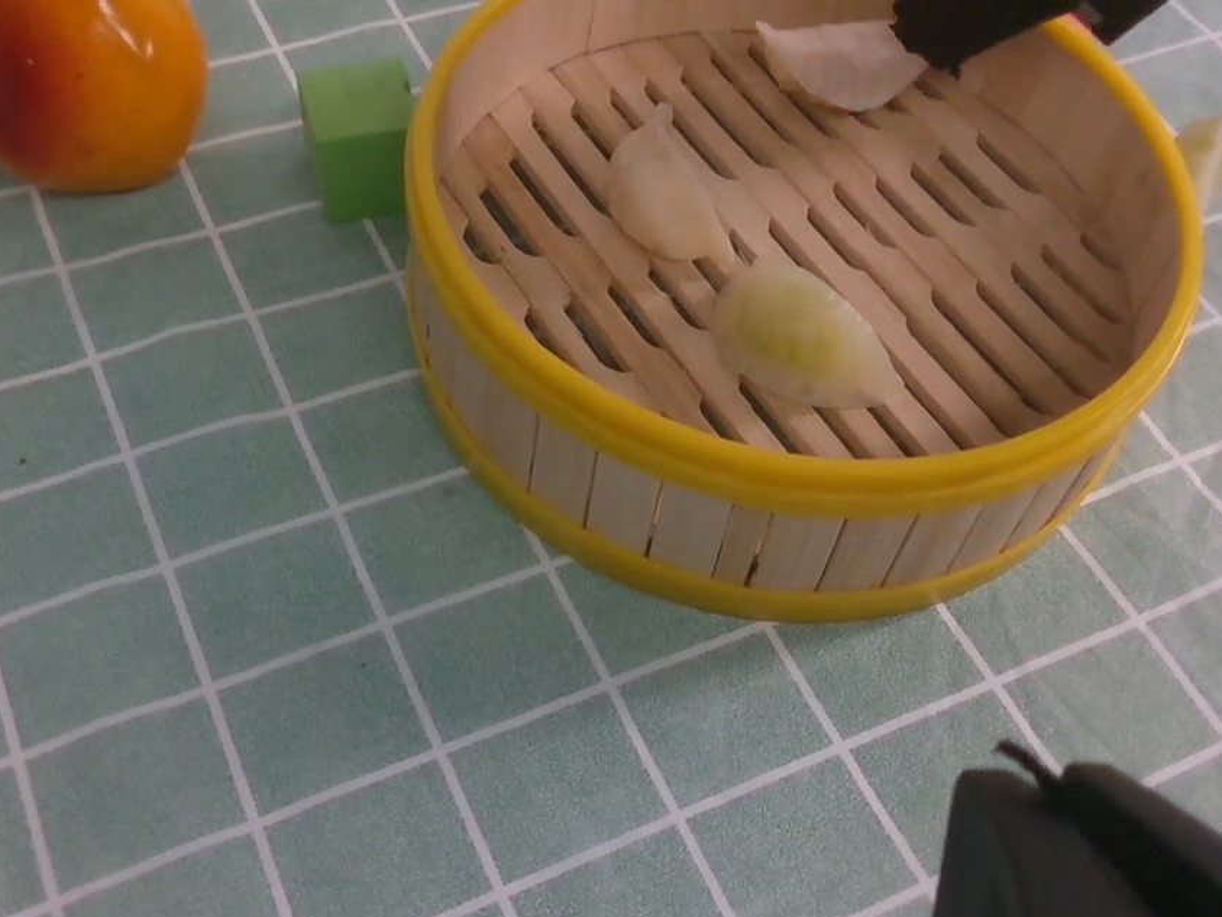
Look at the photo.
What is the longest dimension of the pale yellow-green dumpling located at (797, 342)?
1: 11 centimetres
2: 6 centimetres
2
